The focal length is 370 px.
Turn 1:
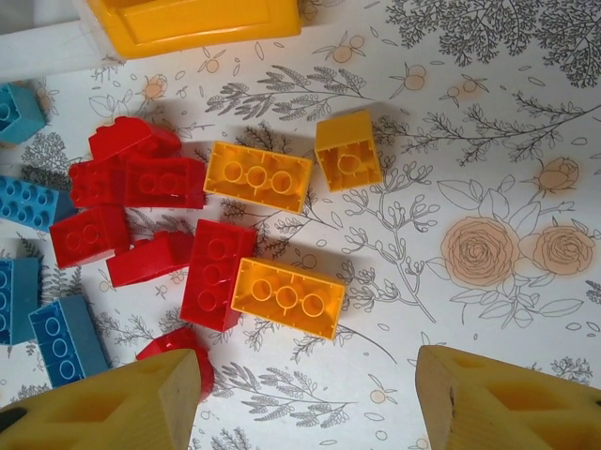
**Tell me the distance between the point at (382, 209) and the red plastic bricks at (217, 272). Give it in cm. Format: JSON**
{"answer_cm": 10.6}

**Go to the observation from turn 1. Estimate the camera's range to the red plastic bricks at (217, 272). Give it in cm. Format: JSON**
{"answer_cm": 22.3}

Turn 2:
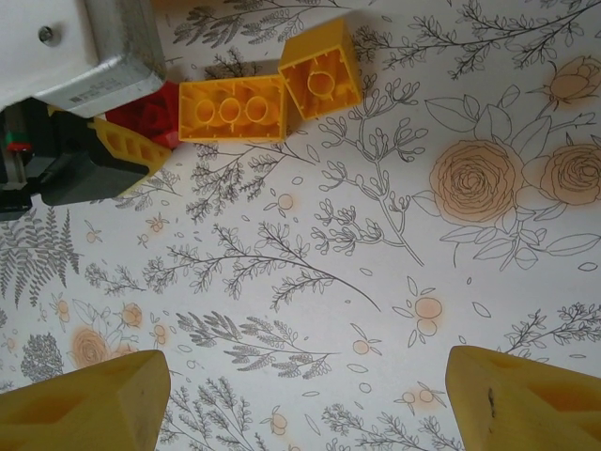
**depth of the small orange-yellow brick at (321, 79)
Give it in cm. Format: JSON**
{"answer_cm": 17.9}

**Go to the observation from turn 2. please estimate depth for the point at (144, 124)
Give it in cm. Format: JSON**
{"answer_cm": 21.2}

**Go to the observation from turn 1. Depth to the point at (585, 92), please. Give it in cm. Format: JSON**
{"answer_cm": 19.0}

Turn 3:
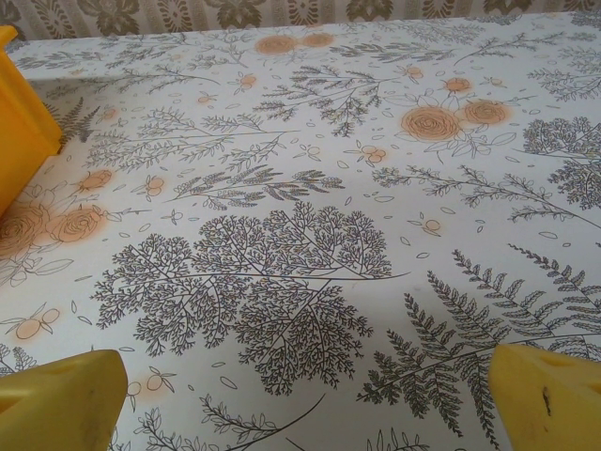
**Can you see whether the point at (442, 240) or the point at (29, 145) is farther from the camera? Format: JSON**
{"answer": "point at (29, 145)"}

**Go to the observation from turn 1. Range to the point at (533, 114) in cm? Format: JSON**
{"answer_cm": 19.6}

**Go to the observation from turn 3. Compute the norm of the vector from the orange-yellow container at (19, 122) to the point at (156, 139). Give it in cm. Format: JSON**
{"answer_cm": 8.4}

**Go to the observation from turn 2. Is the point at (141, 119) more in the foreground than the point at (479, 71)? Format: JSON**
{"answer": false}

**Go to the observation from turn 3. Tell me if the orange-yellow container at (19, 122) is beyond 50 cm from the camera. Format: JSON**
{"answer": false}

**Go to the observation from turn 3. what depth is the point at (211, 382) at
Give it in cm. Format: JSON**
{"answer_cm": 15.9}

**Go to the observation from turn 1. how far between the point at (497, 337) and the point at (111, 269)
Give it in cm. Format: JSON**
{"answer_cm": 23.3}

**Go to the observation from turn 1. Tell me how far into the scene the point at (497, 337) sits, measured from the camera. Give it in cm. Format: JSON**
{"answer_cm": 19.9}

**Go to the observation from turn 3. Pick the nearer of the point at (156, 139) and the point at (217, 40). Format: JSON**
{"answer": "point at (156, 139)"}

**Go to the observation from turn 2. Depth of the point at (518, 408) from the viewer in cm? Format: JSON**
{"answer_cm": 6.5}

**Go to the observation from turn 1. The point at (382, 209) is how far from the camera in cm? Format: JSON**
{"answer_cm": 21.7}

